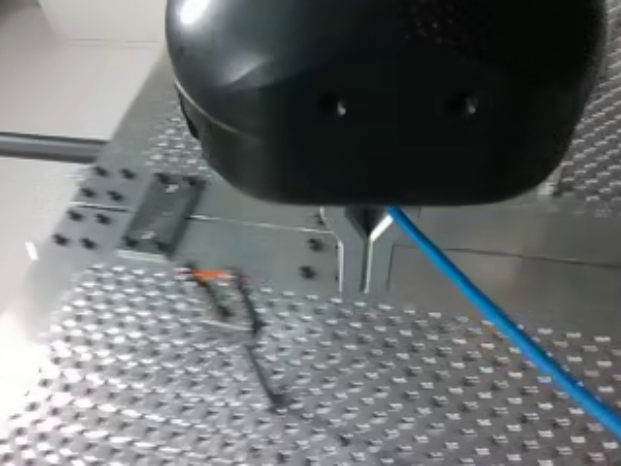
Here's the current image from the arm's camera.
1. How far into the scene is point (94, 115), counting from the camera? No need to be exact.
Looks like 1.8 m.
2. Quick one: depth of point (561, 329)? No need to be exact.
0.4 m or so.
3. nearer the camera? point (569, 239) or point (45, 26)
It looks like point (569, 239) is nearer.
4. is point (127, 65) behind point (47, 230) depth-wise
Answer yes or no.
yes
